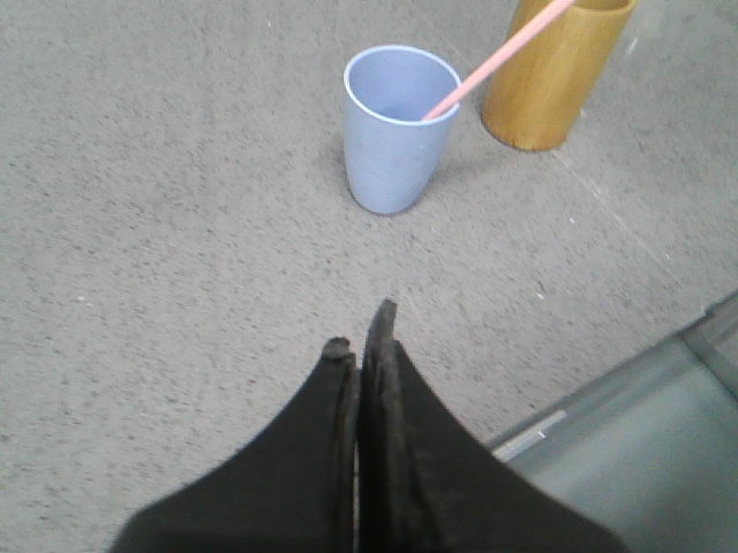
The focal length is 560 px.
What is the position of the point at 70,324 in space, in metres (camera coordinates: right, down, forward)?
(-0.190, 0.047, 0.363)

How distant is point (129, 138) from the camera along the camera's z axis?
0.461 m

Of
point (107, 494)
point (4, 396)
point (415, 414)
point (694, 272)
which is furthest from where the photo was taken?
point (694, 272)

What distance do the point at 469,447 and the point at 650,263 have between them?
418mm

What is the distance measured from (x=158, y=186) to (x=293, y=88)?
0.160 metres

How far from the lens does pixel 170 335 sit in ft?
1.197

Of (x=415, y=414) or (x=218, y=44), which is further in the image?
(x=218, y=44)

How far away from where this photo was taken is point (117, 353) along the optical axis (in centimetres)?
35.5

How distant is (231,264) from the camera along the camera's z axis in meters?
0.401

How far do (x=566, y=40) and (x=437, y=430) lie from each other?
15.57 inches

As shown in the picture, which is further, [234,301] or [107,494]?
[234,301]

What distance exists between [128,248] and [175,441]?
0.479 ft

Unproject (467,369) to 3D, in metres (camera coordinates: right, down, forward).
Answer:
(0.064, 0.078, 0.374)

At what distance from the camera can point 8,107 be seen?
0.466 meters

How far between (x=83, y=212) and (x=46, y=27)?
23.4cm

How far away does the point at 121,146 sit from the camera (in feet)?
1.494

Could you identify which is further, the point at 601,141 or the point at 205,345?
the point at 601,141

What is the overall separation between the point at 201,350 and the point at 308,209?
0.450 ft

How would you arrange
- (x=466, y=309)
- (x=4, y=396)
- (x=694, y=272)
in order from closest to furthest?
(x=4, y=396)
(x=466, y=309)
(x=694, y=272)

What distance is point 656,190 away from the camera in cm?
49.1

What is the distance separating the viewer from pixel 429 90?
40.1 cm

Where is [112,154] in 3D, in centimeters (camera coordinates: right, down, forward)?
(-20.3, -7.6, 44.9)

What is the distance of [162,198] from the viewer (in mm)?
429
